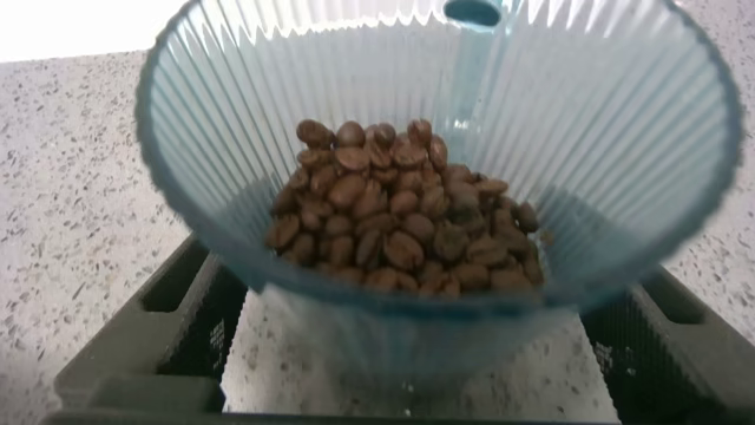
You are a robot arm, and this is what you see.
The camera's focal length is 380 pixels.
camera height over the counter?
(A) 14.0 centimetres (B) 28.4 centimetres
A
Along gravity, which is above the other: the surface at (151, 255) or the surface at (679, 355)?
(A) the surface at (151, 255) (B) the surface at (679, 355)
B
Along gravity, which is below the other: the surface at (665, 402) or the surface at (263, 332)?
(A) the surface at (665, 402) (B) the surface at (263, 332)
B
